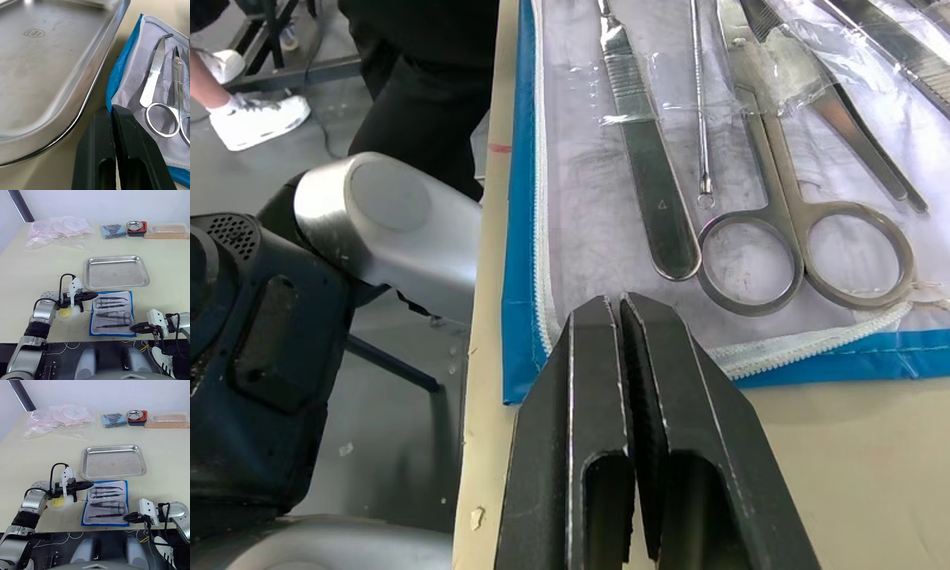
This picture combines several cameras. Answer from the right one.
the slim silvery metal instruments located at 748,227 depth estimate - 11.2 cm.
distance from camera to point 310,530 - 20.5 cm.
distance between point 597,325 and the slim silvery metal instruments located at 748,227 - 5.0 cm.
